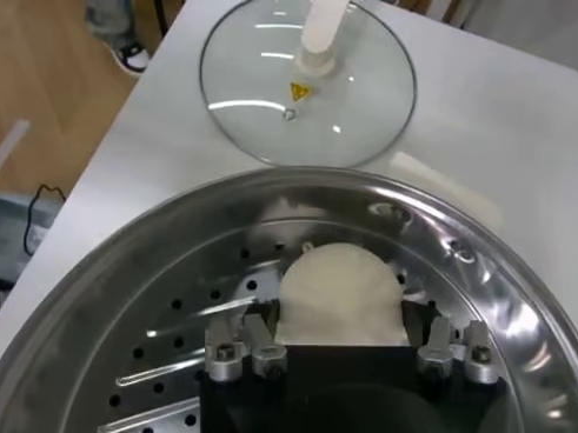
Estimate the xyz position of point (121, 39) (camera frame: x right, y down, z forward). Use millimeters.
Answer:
(-562, -599, 1352)

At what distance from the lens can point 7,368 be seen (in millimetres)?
179

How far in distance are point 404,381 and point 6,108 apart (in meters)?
1.612

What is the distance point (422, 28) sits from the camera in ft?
1.809

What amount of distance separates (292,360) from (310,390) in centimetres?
2.1

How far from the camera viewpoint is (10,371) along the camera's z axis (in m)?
0.179

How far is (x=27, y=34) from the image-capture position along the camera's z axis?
147.0 cm

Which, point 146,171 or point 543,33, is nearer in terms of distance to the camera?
point 146,171

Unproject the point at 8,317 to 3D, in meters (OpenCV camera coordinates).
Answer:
(-0.268, 0.097, 0.392)

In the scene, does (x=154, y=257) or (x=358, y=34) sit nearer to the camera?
(x=154, y=257)

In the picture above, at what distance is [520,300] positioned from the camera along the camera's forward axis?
7.64 inches

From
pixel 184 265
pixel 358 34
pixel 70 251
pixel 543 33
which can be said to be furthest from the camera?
pixel 543 33

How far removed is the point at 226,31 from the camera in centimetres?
53.0

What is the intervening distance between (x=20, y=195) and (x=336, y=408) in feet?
3.627

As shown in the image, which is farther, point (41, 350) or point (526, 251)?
point (526, 251)

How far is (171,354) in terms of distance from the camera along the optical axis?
245 mm

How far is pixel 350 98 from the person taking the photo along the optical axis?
19.44 inches

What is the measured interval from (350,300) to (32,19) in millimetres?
1776

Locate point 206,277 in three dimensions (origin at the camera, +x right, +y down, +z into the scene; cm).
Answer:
(-5.4, 4.0, 26.0)

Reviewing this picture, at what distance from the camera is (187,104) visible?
19.24 inches

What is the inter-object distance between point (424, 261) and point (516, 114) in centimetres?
37.9

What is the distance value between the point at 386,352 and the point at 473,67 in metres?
0.510

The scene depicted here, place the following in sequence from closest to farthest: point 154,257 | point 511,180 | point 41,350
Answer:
point 41,350 < point 154,257 < point 511,180
